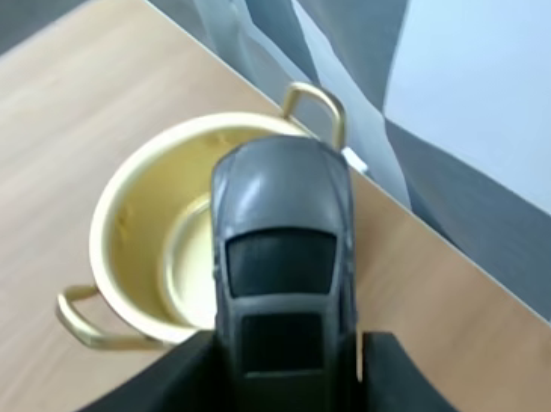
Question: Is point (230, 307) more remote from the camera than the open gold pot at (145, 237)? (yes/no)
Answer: no

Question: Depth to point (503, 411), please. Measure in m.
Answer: approximately 0.345 metres

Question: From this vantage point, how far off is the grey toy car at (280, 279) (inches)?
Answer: approximately 4.1 inches

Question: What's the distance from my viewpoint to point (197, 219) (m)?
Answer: approximately 0.454 metres

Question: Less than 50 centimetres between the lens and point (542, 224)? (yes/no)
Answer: yes

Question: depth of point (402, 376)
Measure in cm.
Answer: approximately 9.3 centimetres

